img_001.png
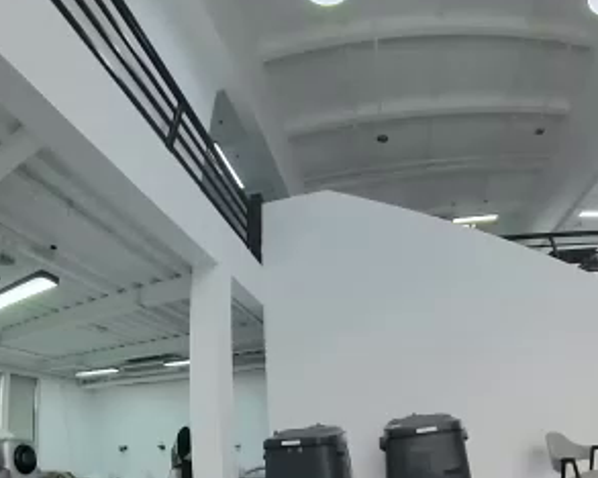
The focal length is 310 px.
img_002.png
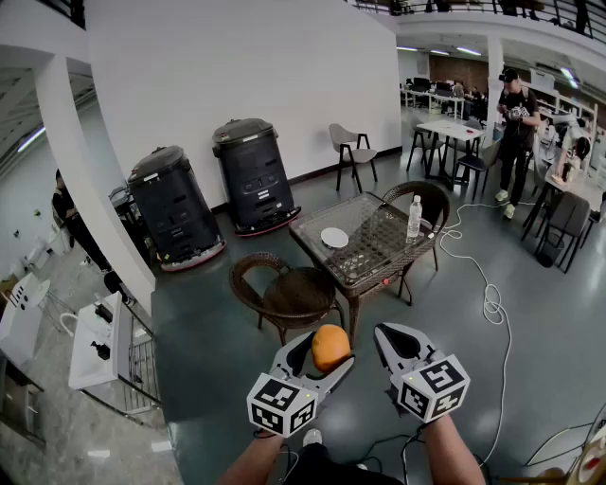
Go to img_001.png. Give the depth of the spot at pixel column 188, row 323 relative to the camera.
393 centimetres
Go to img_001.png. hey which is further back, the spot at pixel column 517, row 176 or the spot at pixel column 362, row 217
the spot at pixel column 517, row 176
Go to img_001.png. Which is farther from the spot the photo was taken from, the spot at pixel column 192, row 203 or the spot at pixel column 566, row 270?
the spot at pixel column 566, row 270
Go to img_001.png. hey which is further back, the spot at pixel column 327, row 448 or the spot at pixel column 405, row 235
the spot at pixel column 405, row 235
